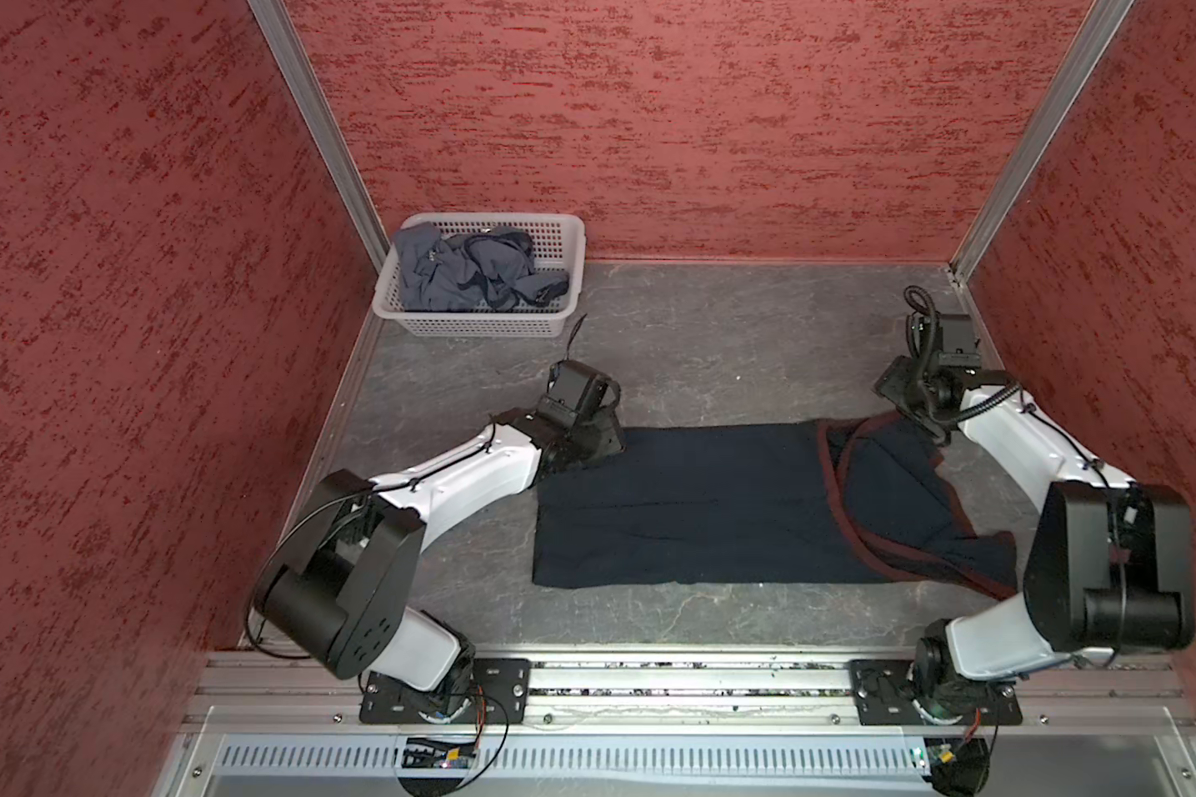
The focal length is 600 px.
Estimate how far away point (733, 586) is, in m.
0.840
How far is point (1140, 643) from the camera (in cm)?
45.1
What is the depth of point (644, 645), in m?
0.799
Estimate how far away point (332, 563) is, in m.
0.471
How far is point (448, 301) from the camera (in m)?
1.095
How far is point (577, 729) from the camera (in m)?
0.727
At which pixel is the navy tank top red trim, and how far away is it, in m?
(809, 502), 0.892 m
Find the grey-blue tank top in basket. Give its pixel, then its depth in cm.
(437, 268), 111.2 cm
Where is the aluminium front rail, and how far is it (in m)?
(658, 700), 0.760 m
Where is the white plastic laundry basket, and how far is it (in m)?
(442, 274), 1.101 m
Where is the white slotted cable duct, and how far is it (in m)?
(507, 759), 0.713 m
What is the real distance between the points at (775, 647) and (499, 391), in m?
0.578
